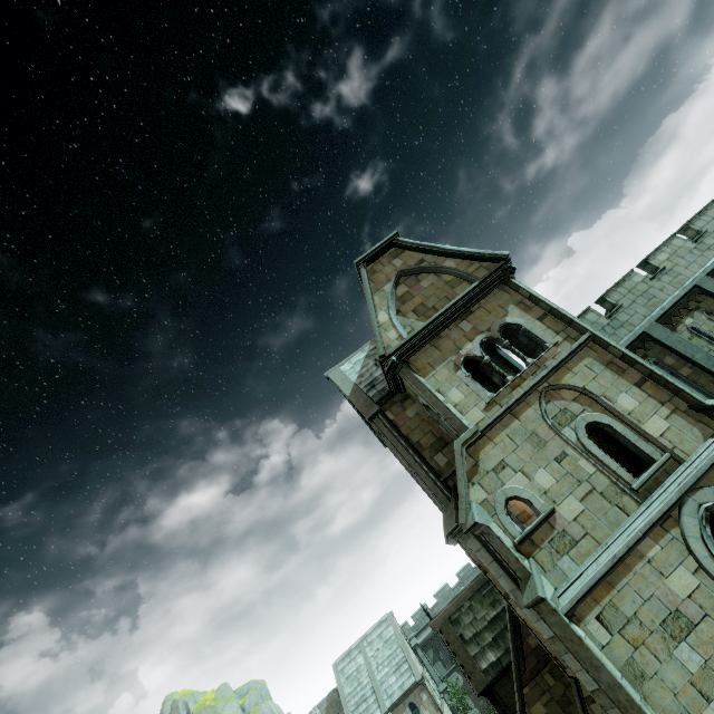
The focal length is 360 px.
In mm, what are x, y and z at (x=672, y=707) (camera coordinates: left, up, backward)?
(-6866, -7644, -7777)

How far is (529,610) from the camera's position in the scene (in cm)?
1089

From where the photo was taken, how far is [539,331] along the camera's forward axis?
42.4 ft

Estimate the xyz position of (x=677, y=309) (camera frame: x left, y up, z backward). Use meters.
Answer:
(-13.15, 1.94, -14.64)

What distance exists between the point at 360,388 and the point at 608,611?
11064 millimetres

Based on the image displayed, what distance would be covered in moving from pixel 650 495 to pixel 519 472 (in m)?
3.34

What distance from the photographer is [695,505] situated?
930 centimetres

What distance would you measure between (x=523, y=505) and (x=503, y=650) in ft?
22.3

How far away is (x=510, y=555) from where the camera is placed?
9.87 m

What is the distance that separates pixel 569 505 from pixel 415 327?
774cm

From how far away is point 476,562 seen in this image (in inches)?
591

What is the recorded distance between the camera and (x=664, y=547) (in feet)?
29.9

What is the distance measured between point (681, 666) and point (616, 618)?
1.34 m

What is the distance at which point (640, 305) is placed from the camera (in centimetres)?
1495

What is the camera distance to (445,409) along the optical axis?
12281 mm

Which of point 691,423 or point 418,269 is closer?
point 691,423

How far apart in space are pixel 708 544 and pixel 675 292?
1053cm

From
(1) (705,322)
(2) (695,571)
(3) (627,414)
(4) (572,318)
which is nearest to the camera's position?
(2) (695,571)

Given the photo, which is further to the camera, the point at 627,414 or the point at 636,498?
the point at 627,414

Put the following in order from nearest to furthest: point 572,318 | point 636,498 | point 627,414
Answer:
point 636,498 < point 627,414 < point 572,318

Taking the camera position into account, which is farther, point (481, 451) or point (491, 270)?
point (491, 270)

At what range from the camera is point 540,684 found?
1576cm

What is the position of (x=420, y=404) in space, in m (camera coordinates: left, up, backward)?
(-2.64, -1.99, -14.97)
